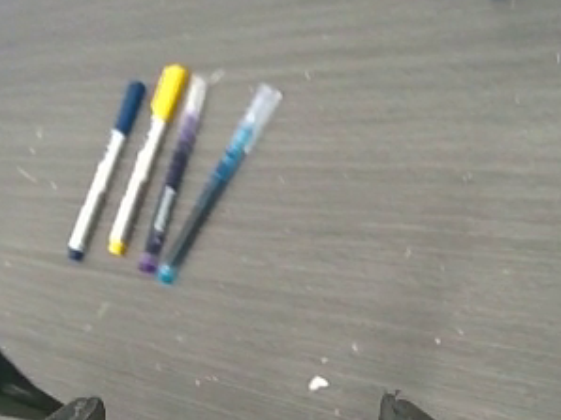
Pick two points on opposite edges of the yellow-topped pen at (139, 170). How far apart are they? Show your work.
True size ≈ 14.0 cm
Edge pixels: (111, 251), (176, 66)
Size in the image = √((176 − 111)² + (251 − 66)²) = 196 px
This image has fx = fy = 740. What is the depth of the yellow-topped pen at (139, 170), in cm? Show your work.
Depth = focal length × true size / size in the image = 740 × 14.0 / 196 = 52.9 cm
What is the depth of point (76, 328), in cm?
51.7
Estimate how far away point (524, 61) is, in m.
0.373
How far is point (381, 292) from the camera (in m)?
0.383
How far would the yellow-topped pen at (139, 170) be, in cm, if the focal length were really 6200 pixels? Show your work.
Depth = focal length × true size / size in the image = 6200 × 14.0 / 196 = 442.9 cm
